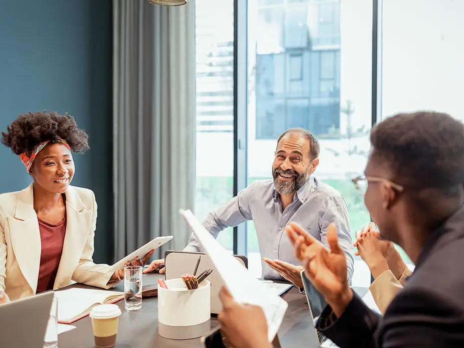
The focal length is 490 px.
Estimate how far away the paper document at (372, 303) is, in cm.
181.2
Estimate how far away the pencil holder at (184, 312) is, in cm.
148.3
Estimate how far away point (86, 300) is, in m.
1.821
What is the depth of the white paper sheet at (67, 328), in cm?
153.1
